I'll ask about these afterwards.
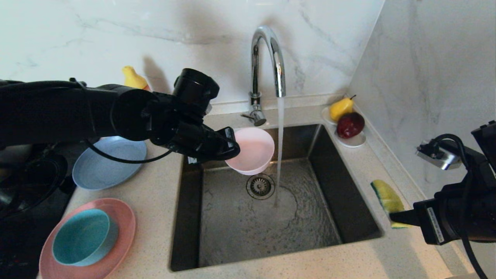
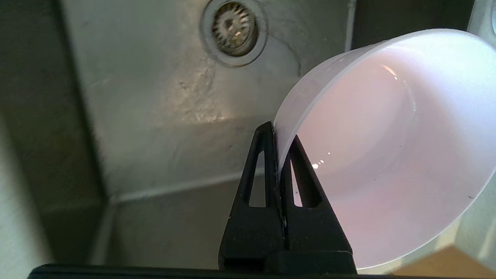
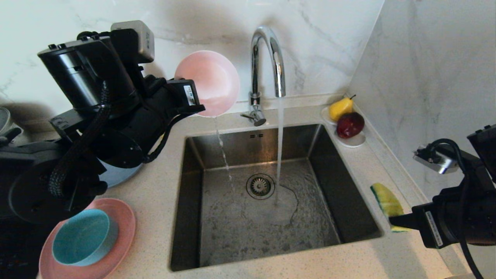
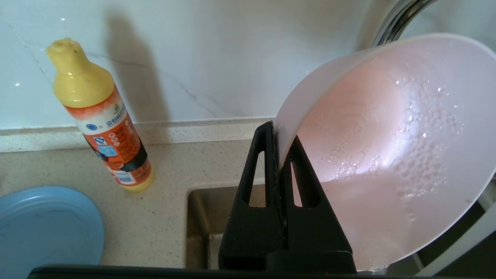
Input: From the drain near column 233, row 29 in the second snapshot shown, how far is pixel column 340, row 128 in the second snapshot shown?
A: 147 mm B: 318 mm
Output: B
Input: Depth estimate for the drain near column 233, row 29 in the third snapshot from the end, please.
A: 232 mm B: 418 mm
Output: B
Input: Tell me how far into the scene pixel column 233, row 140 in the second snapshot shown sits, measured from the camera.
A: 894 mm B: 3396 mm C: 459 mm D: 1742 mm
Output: C
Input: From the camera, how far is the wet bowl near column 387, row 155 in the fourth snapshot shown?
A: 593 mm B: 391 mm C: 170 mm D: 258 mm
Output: C
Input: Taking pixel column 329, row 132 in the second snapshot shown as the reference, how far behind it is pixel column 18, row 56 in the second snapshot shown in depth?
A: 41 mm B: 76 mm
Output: A
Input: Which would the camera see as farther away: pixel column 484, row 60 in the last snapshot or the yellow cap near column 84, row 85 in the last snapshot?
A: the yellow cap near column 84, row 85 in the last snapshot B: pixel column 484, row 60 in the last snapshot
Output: A
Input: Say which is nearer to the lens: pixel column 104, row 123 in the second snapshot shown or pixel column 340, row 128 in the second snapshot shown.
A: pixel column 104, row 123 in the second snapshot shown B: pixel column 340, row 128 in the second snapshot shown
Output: B
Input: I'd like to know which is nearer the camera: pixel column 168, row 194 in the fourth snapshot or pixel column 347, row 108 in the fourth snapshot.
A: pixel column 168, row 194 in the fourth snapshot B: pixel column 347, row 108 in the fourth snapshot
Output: B
